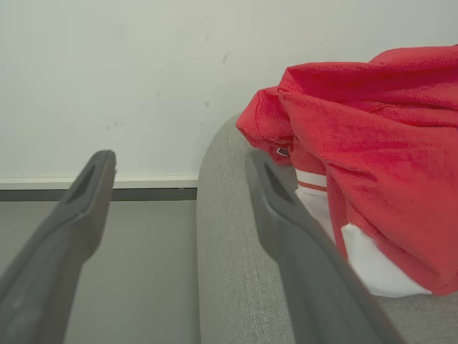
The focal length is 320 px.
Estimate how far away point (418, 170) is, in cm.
18.9
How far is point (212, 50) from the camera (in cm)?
53.1
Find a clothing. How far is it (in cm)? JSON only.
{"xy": [434, 172], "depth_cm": 18.7}
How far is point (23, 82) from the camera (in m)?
0.57
